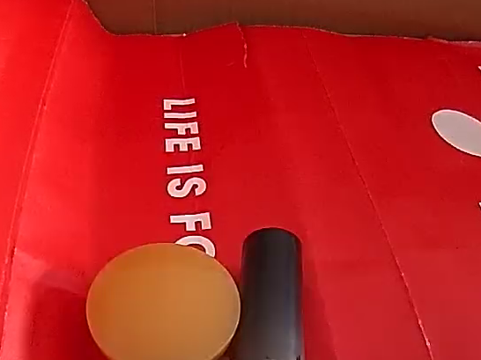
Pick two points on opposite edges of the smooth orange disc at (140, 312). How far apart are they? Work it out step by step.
Physical size ≈ 3.8 cm
Edges: (85, 312), (240, 312)
Size in pixels = 240 - 85 = 155 px
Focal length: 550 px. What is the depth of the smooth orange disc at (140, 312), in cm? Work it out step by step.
Depth = focal length * physical size / size in pixels = 550 * 3.8 / 155 = 13.5 cm
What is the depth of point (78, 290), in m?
0.143
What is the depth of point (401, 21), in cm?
25.4
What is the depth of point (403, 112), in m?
0.220
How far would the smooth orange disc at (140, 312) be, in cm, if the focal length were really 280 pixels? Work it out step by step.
Depth = focal length * physical size / size in pixels = 280 * 3.8 / 155 = 6.9 cm
